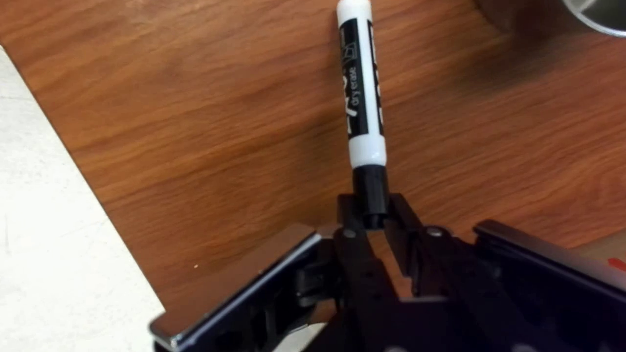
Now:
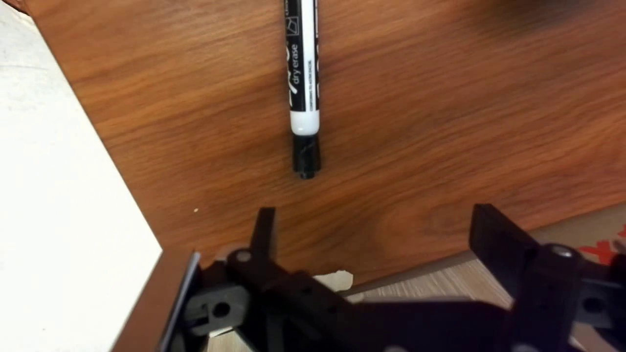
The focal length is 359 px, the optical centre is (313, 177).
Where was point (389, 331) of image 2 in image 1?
on the gripper
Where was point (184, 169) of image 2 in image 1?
[183, 228]
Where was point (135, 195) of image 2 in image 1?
[135, 255]
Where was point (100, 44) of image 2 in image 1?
[99, 114]
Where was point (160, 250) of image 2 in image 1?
[161, 308]
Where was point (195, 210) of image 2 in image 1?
[195, 266]
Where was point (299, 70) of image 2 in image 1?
moved
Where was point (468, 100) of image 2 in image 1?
[456, 150]
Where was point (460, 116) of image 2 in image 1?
[449, 165]
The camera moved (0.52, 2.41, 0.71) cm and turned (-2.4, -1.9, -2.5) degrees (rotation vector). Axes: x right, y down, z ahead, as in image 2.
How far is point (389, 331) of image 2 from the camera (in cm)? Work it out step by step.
Same point in image 1: it moves with the camera, so can't triangulate
Depth by eye: about 7.7 cm
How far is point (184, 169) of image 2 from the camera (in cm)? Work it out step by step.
Same point in image 1: (183, 228)
Lens distortion: small
Without the rotation = (183, 228) rotated by (2.4, 1.9, 2.5) degrees = (195, 207)
Parallax in y = 207 - 169 = 38 px
Pixels from centre = 207 - 177 = 30 px
Depth = (focal length * move down - pixels from centre * move ahead) / parallax = (359 * 2.41 - 30 * 0.71) / 38 = (865.19 - 21.3) / 38 = 843.89 / 38 = 22.2 cm
